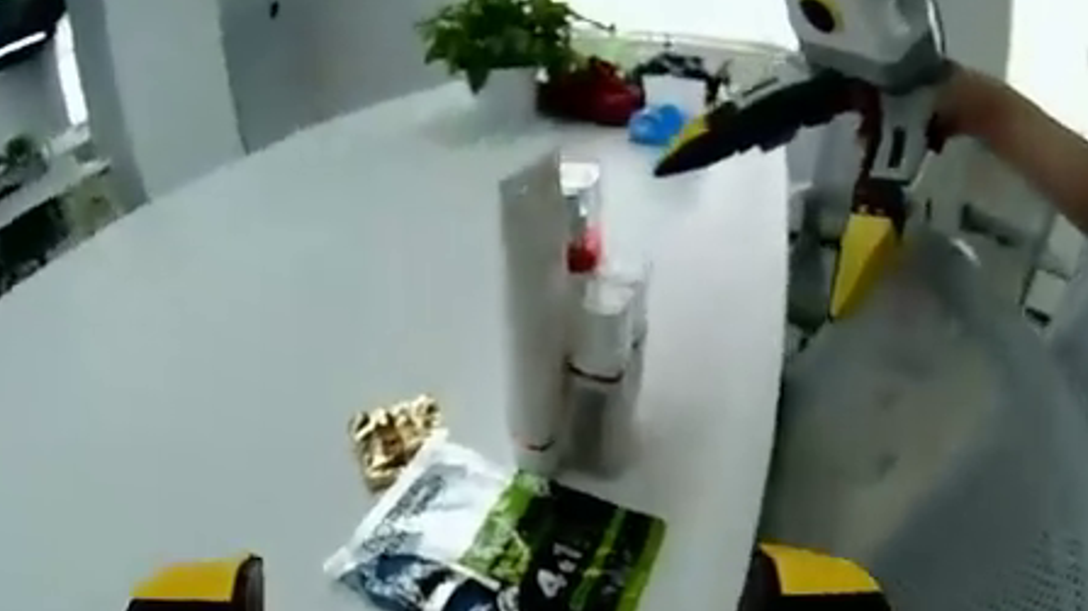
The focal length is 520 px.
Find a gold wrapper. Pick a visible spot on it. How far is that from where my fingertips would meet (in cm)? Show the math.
Where the fingertips would meet: at (479, 539), depth ≈ 12.4 cm
Gold wrapper: at (388, 434), depth ≈ 34.2 cm
Ahead = object depth - fingertip depth = 34.2 - 12.4 = 21.8 cm
Right of the fingertips ≈ -6.6 cm
Down from the fingertips ≈ 1.3 cm
Distance = √(ahead² + right² + down²) = √(21.8² + (-6.6)² + 1.3²) = 22.8 cm
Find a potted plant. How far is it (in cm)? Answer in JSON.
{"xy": [497, 37], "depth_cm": 88.6}
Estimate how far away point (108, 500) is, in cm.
29.5
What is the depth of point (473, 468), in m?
0.312
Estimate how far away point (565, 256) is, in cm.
26.2
